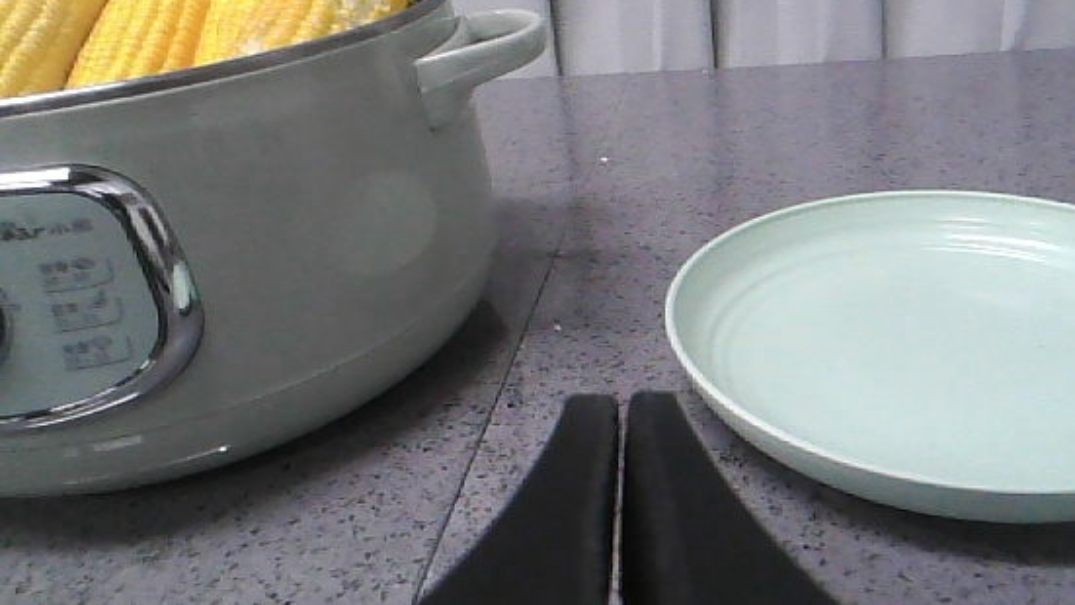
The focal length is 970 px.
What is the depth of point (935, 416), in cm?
30.7
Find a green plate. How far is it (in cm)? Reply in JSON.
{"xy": [966, 342], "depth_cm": 34.6}
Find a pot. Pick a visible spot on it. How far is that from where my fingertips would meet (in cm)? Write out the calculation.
Where the fingertips would meet: pixel (623, 466), depth ≈ 12.0 cm
Pot: pixel (256, 276), depth ≈ 28.1 cm
Forward = object depth - fingertip depth = 28.1 - 12.0 = 16.1 cm
Right of the fingertips ≈ -10.6 cm
Down from the fingertips ≈ -1.5 cm
Distance = √(forward² + right² + down²) = √(16.1² + (-10.6)² + (-1.5)²) = 19.3 cm
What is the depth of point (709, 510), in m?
0.088
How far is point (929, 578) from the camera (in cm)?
25.4
